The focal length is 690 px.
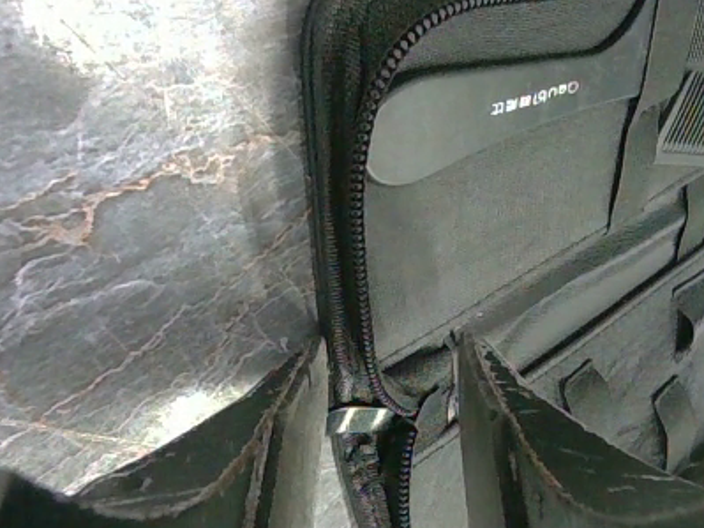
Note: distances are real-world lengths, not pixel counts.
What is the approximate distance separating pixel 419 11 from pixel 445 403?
0.317ft

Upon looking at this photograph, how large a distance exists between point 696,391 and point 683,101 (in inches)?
4.97

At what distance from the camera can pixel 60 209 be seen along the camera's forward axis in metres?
0.103

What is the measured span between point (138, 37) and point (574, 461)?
8.1cm

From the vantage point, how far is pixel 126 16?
0.097 metres

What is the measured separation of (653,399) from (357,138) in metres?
0.179

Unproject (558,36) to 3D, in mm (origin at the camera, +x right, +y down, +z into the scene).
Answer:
(44, -49, 145)

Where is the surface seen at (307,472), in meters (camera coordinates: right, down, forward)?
(-0.007, 0.034, 0.114)

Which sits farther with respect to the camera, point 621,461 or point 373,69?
point 373,69

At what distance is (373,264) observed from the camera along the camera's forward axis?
14.2 centimetres

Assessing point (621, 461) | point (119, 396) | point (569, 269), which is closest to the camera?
point (621, 461)

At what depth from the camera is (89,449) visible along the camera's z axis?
12.5cm

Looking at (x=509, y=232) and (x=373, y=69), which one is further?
(x=509, y=232)

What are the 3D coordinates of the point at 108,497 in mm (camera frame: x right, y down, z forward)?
(-24, 23, 70)

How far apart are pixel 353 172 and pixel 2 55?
5.6 cm

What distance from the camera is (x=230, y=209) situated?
0.400 ft

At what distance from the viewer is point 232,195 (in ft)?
0.396

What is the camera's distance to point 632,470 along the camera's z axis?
76 mm

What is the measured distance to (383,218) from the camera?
138 millimetres

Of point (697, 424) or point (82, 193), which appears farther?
point (697, 424)

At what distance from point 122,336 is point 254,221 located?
1.18 inches

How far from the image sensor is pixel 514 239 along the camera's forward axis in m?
0.172

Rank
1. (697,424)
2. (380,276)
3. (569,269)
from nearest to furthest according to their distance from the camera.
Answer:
(380,276), (569,269), (697,424)
